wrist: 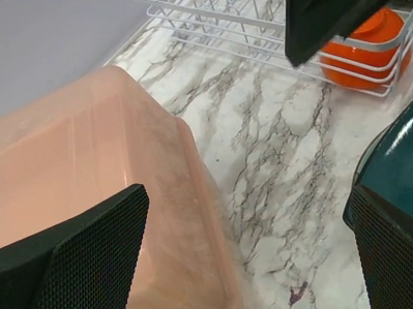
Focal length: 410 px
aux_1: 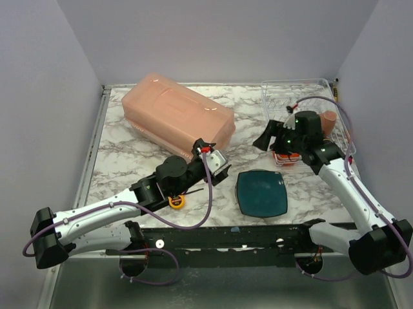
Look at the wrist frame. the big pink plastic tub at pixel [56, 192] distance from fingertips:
18 centimeters.
